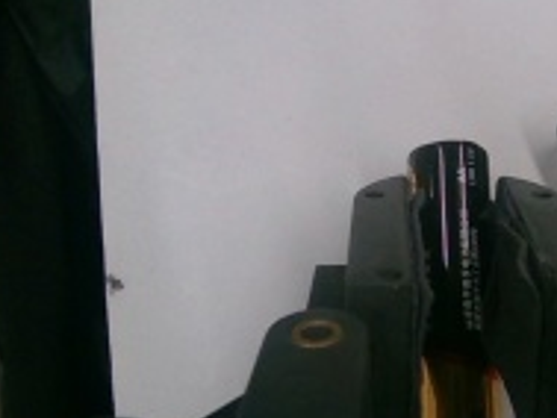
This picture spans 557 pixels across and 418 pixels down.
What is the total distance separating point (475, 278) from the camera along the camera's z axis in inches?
3.33

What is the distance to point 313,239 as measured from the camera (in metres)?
0.121

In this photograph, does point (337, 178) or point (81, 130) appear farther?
point (81, 130)

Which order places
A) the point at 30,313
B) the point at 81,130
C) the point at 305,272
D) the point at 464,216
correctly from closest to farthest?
the point at 464,216 < the point at 305,272 < the point at 30,313 < the point at 81,130

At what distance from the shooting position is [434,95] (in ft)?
0.422

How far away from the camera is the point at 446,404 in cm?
8.3

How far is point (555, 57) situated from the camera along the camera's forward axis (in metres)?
0.128

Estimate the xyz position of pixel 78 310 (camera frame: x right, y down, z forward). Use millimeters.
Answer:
(-55, 29, 196)

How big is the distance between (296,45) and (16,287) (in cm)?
10.8

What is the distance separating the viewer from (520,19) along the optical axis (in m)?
0.133

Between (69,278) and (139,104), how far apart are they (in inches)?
3.12

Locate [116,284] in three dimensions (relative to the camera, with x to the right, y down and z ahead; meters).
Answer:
(-0.028, 0.013, 0.123)

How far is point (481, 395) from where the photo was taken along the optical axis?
0.081 meters

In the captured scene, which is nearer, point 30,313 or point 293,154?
point 293,154

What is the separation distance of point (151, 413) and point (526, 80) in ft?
0.313

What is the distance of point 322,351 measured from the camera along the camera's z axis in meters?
0.065

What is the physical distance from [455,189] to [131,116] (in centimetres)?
7.4

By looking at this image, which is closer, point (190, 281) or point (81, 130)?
point (190, 281)

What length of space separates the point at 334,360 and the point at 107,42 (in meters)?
0.105

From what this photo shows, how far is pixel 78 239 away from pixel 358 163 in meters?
0.111

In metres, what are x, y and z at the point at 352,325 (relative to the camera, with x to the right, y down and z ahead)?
(0.008, 0.012, 0.068)

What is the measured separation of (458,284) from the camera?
84 millimetres

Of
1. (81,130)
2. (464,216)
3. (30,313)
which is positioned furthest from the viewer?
(81,130)
